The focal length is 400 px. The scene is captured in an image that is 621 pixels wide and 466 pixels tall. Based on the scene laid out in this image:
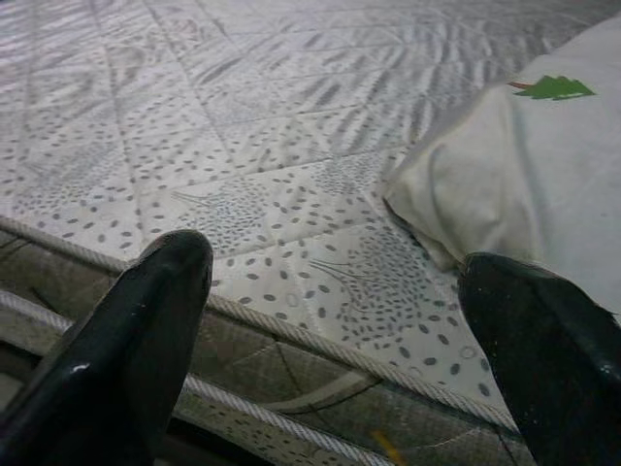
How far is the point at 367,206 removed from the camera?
0.363m

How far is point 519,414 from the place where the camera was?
7.6 cm

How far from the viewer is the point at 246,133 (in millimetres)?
444

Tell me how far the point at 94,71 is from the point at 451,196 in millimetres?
521

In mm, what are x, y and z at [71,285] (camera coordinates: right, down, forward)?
(-190, 43, 309)

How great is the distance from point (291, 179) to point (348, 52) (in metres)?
0.357

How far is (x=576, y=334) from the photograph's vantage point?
0.205 ft

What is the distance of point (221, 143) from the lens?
0.427 meters

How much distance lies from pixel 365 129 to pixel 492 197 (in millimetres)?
243

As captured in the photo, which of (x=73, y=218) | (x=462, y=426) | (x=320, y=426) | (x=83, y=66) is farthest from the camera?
(x=83, y=66)

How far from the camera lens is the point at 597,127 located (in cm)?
23.8

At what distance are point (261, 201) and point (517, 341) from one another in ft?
0.986

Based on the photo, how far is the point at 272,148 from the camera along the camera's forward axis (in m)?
0.424

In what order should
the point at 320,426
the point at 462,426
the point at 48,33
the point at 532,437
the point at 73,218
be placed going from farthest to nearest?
the point at 48,33
the point at 73,218
the point at 320,426
the point at 462,426
the point at 532,437

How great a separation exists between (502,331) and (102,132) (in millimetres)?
461

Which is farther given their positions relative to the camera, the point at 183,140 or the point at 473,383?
the point at 183,140

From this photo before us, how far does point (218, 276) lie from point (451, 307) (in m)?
0.175

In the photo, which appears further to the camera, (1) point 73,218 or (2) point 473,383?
(1) point 73,218

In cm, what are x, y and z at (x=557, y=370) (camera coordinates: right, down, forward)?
(4.2, 2.3, 6.6)

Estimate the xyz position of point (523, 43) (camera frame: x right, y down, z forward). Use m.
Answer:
(0.397, -0.354, 0.730)

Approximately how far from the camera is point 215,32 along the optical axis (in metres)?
0.676

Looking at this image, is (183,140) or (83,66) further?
(83,66)

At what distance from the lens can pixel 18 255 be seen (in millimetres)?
319
